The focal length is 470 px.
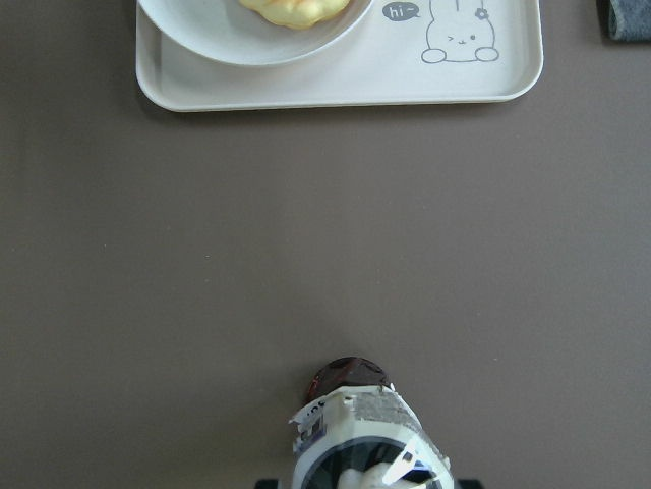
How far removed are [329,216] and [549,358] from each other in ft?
0.63

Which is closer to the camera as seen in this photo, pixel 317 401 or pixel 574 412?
pixel 317 401

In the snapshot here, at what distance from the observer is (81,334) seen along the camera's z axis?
0.35 metres

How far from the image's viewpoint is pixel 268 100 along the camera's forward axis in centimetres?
36.2

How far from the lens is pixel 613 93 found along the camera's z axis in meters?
0.36

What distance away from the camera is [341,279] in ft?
1.15

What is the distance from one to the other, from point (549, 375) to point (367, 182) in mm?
194

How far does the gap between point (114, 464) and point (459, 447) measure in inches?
9.80

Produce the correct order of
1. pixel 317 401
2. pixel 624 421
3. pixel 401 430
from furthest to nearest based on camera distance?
1. pixel 624 421
2. pixel 317 401
3. pixel 401 430

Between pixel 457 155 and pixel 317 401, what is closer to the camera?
pixel 317 401

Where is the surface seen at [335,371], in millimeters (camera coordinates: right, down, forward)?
(6, 89, 326)

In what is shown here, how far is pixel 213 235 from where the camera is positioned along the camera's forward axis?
0.35 m

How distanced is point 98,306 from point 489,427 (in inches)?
11.84

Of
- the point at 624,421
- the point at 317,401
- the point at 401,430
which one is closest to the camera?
the point at 401,430

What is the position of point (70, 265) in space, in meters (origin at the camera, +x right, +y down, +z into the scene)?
(-0.192, 0.017, 0.353)

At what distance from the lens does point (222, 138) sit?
0.36 meters

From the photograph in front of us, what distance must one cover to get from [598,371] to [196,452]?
298 millimetres

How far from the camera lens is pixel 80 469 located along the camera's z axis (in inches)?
13.32

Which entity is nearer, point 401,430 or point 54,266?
point 401,430

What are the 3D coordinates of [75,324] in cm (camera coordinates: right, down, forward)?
(-18.6, 6.0, 34.8)

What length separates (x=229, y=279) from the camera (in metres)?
0.35

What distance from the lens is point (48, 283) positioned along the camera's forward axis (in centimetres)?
35.2

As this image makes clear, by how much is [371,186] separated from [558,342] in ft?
0.59
